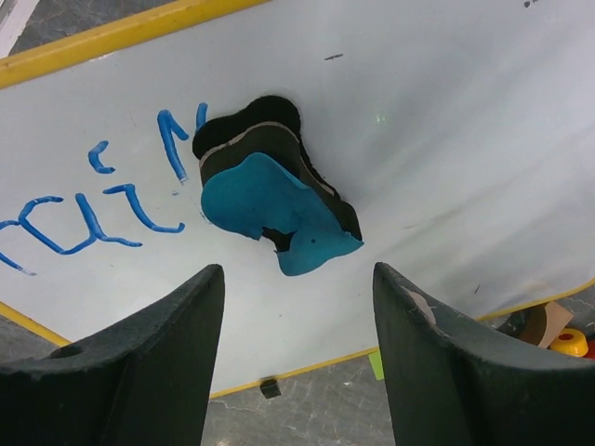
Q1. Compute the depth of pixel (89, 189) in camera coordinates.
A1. That's 5.8 in.

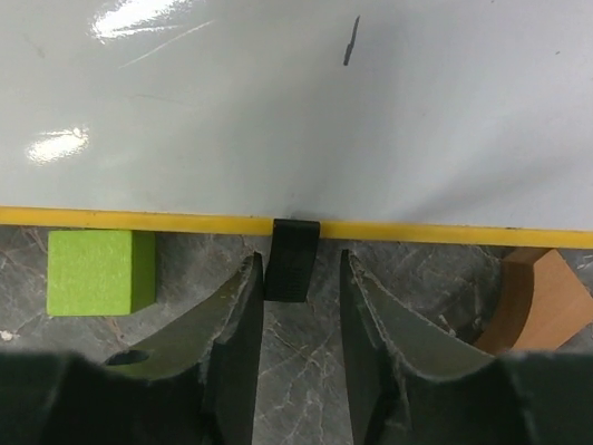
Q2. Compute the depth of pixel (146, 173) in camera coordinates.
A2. That's 5.2 in.

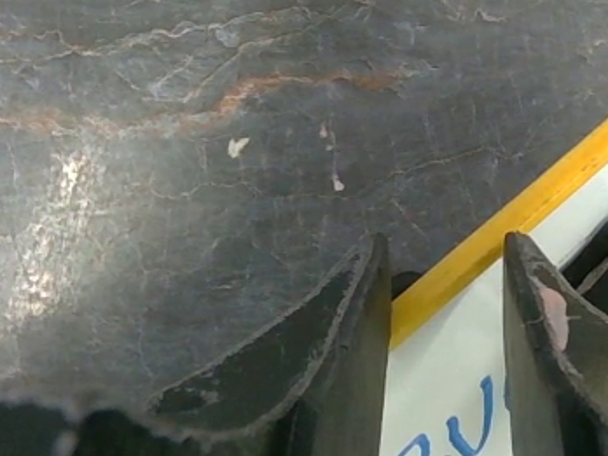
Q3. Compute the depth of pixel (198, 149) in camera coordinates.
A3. That's 13.2 in.

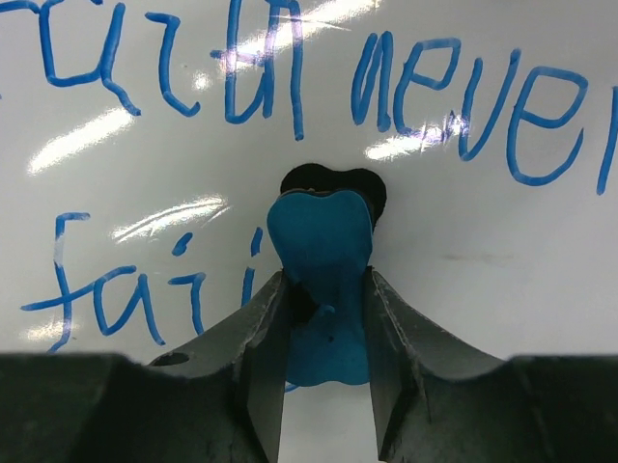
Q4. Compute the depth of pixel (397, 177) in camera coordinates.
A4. That's 6.0 in.

